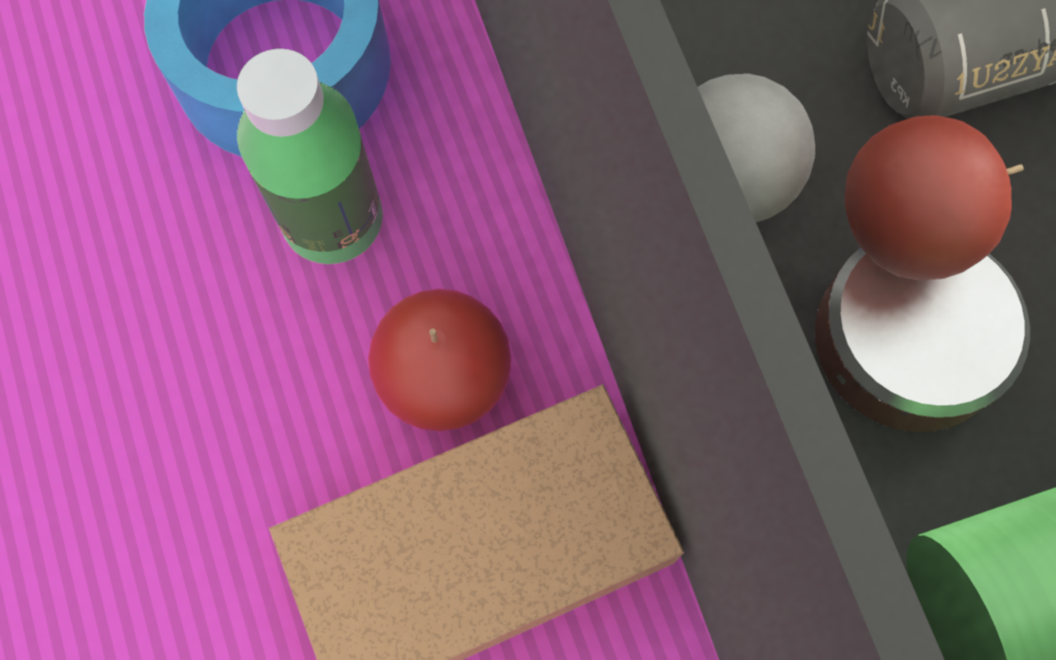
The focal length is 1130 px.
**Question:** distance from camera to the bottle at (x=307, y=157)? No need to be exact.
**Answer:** Roughly 44 cm.

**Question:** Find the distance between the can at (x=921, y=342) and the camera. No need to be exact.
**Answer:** Roughly 48 cm.

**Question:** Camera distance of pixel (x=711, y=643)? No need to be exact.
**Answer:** Roughly 47 cm.

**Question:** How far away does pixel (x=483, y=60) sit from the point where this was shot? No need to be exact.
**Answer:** Roughly 56 cm.

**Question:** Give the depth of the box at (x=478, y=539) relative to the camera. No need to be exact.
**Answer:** Roughly 45 cm.

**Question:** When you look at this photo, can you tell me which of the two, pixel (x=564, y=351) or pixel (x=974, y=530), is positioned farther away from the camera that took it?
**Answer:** Pixel (x=564, y=351).

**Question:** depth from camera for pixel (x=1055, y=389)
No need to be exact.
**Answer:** Roughly 50 cm.

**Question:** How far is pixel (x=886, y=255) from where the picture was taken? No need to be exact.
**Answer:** Roughly 45 cm.

